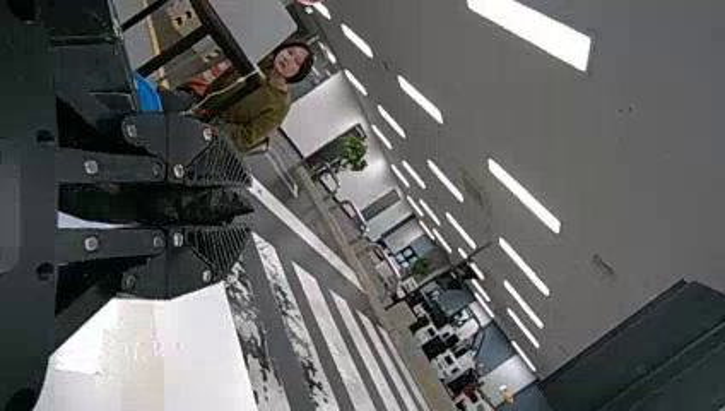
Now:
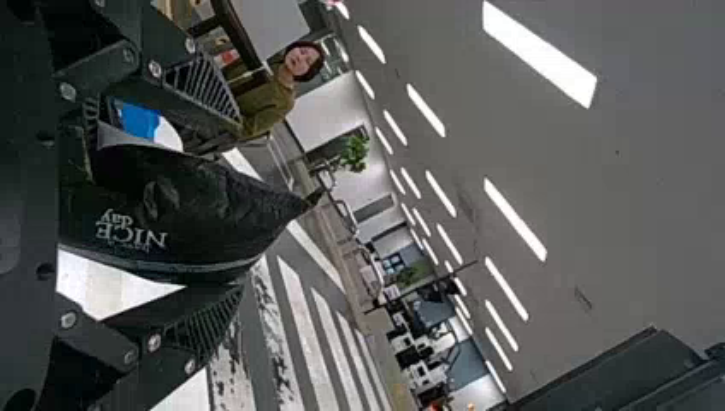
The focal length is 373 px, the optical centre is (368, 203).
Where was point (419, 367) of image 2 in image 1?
[446, 356]
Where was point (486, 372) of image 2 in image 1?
[513, 353]
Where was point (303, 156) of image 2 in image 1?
[303, 162]
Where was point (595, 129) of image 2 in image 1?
[595, 91]
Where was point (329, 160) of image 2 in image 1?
[329, 162]
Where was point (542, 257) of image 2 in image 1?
[556, 229]
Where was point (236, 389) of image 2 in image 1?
[270, 396]
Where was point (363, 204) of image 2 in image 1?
[369, 202]
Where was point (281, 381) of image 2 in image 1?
[313, 384]
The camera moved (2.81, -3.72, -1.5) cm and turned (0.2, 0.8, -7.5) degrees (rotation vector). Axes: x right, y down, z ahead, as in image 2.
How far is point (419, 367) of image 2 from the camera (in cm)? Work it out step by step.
Match in image 1: (446, 356)
Lens distortion: small
Without the rotation = (446, 356) rotated by (-0.2, -0.8, 7.5) degrees = (420, 366)
Parallax in x = 420 - 419 = 1 px, too small to triangulate
Depth ≈ 843.5 cm
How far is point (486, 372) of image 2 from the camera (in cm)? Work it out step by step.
Match in image 1: (513, 353)
Lens distortion: small
Without the rotation = (513, 353) rotated by (-0.2, -0.8, 7.5) degrees = (486, 371)
Parallax in y = 371 - 372 = -1 px, too small to triangulate
Depth ≈ 875.4 cm
